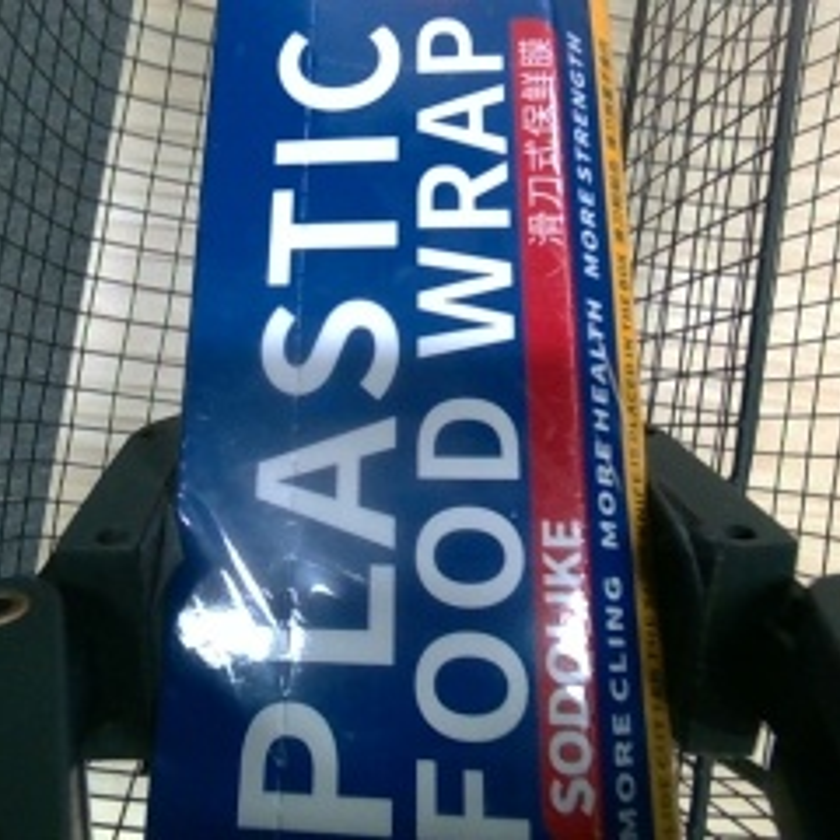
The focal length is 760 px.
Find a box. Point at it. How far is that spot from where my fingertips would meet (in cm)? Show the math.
Where the fingertips would meet: at (383, 470), depth ≈ 11.4 cm
Box: at (414, 687), depth ≈ 7.5 cm
Ahead = object depth - fingertip depth = 7.5 - 11.4 = -3.9 cm
Right of the fingertips ≈ 0.0 cm
Down from the fingertips ≈ 1.9 cm
Total distance = √(ahead² + right² + down²) = √((-3.9)² + 0.0² + 1.9²) = 4.3 cm
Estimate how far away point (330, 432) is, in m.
0.08
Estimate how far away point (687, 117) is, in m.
0.32
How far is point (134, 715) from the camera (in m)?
0.07
